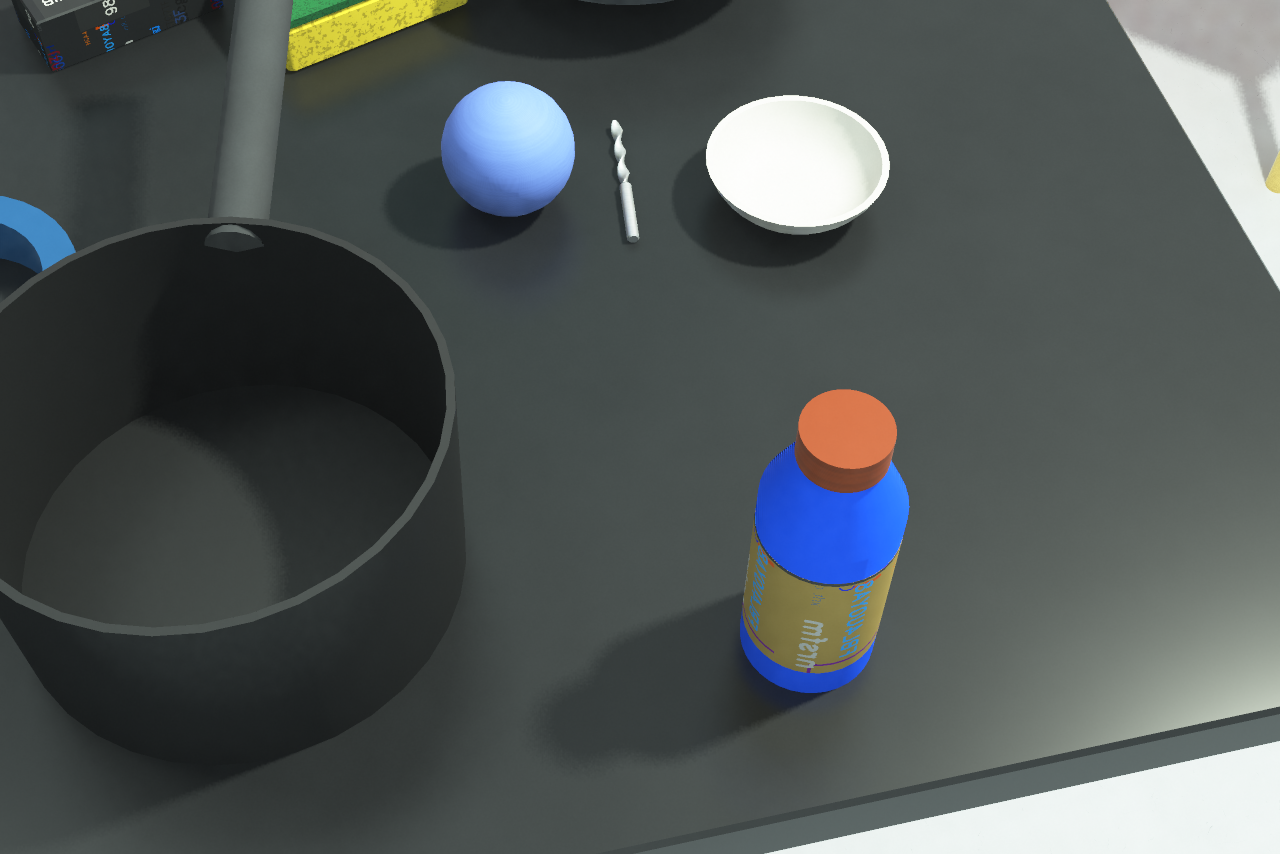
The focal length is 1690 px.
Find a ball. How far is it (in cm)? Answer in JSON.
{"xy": [507, 148], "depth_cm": 69.2}
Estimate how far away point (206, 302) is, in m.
0.633
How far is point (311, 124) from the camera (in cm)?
76.7
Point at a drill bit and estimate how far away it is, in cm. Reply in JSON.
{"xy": [625, 185], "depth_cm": 74.0}
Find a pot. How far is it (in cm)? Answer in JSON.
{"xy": [227, 465], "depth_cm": 65.0}
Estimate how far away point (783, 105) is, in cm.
75.0
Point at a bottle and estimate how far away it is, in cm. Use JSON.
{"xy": [824, 545], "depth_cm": 52.9}
